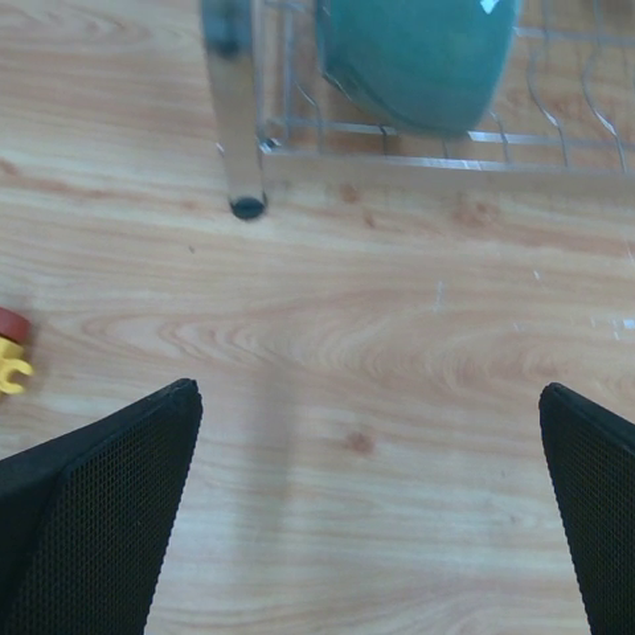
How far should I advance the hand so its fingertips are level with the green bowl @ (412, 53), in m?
0.17 m
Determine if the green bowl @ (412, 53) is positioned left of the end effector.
Nope
